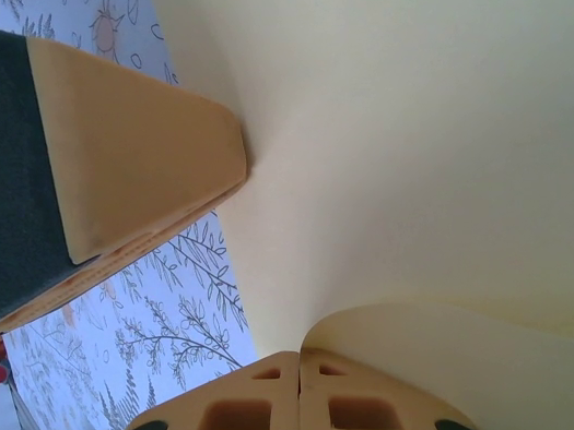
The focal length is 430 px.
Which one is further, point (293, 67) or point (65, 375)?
point (65, 375)

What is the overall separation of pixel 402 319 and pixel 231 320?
0.06m

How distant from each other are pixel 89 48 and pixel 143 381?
130 millimetres

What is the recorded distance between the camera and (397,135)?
66mm

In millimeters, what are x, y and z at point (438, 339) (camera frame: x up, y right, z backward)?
(-20, 25, -69)

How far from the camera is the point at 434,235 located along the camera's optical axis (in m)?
0.07

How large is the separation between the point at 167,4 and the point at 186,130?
0.04m

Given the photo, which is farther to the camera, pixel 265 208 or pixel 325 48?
pixel 265 208

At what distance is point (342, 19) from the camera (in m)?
0.07

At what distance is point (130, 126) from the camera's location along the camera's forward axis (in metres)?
0.07

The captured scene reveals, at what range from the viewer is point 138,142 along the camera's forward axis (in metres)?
0.07

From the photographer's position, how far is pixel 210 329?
0.13 m

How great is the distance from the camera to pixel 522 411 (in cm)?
6.2

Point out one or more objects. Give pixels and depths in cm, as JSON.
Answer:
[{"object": "sheet", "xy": [438, 119], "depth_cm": 6.1}]

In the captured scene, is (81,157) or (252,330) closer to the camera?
(81,157)

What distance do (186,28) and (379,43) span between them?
0.06m

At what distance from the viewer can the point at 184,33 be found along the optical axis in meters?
0.10

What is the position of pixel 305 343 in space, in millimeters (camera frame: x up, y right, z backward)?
(-28, 4, -94)
